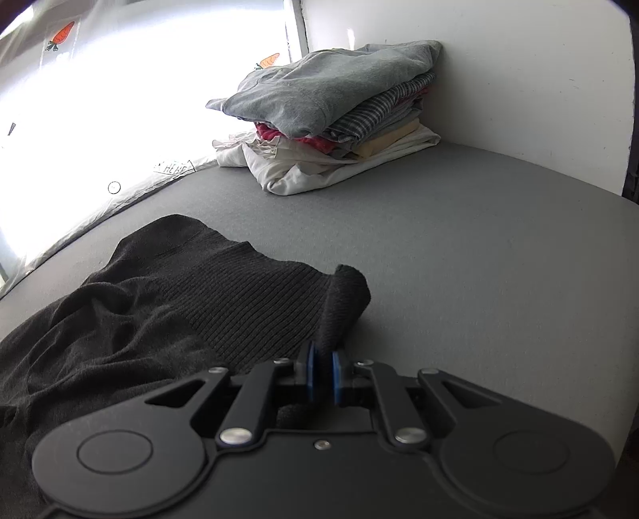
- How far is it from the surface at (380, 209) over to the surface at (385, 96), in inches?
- approx 7.1 in
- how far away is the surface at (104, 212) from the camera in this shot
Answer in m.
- 0.464 m from the camera.
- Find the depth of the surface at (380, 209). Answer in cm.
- 29.5 cm or so.
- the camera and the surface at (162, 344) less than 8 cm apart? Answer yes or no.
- No.
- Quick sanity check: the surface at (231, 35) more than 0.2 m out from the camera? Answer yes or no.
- Yes.
